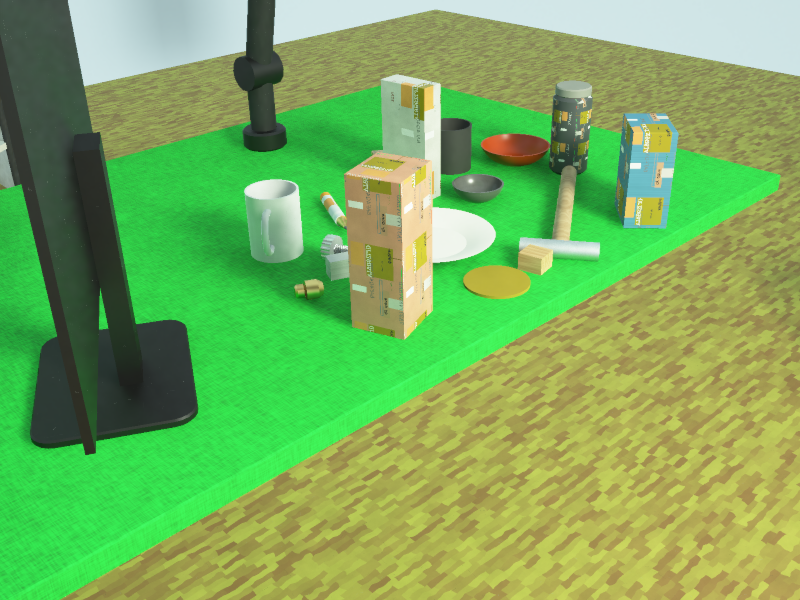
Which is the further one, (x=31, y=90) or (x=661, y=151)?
(x=661, y=151)

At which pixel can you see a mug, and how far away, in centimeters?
[274,220], 125.0 centimeters

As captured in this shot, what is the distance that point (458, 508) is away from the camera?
217.4 cm

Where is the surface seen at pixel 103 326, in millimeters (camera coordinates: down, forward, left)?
(33, 1134, 371)

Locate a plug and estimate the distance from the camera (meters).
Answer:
[309,289], 1.168 meters

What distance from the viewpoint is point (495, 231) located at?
135.9 cm

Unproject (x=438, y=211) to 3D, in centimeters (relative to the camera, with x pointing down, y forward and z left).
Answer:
(-13.6, 138.9, -5.9)

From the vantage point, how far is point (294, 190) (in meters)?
1.29

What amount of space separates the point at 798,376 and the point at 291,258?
1902 millimetres

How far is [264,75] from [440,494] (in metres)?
1.11

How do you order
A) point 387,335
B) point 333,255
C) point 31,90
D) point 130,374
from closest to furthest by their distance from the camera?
1. point 31,90
2. point 130,374
3. point 387,335
4. point 333,255

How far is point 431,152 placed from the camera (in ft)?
4.70

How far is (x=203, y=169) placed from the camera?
5.304 feet

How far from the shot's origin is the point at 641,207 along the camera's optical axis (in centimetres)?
134.1

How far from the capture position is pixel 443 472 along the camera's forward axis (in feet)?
7.52

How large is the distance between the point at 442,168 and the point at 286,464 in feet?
2.55

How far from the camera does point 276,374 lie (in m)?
1.03

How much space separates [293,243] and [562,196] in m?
0.43

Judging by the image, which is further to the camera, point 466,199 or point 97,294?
point 466,199
